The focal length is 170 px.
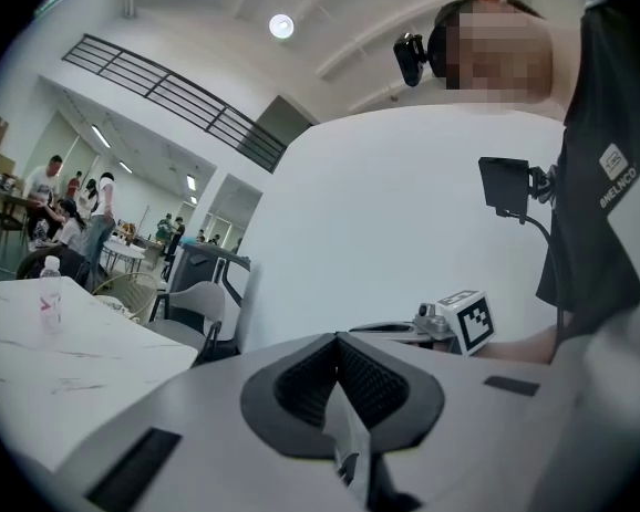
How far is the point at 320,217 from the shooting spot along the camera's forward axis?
4.332 feet

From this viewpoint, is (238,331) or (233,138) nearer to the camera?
(238,331)

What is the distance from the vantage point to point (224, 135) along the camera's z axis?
8.387ft

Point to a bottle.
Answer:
(51, 293)

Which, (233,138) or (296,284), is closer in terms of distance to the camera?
(296,284)

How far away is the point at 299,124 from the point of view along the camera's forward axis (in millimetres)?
3529

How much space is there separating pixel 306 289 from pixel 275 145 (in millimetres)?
3457

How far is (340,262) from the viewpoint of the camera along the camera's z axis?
3.273ft

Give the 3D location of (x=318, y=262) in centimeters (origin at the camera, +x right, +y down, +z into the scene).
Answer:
(-1.2, 4.6, 114.8)

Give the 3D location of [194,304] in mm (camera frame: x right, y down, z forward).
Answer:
(-996, 390, 1147)

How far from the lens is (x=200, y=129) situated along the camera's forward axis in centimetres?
210.3

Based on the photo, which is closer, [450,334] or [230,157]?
[450,334]

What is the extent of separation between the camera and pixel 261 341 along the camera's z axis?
133.4 cm

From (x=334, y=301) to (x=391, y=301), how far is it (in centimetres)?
33.4

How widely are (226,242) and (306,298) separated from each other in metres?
6.501

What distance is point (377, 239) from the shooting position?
862mm

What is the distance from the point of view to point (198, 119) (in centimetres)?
218.2

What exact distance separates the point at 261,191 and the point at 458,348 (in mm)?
3419
